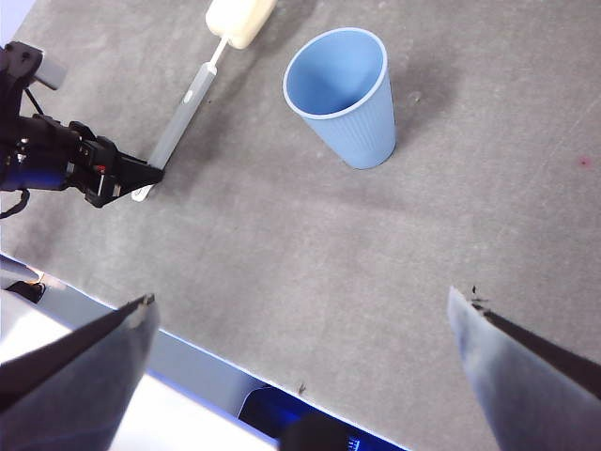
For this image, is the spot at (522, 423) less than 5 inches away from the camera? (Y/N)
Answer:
Y
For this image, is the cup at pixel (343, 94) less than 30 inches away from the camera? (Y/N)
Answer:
Y
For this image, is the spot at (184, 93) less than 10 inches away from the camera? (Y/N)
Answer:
N
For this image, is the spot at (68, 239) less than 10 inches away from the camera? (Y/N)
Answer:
N
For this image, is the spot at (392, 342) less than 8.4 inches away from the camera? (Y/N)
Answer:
N
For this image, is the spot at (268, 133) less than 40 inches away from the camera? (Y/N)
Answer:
Y
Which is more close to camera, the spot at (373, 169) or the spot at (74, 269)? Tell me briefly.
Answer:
I'd say the spot at (373, 169).
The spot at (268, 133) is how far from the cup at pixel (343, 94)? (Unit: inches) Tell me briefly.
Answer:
Looks like 4.2 inches.
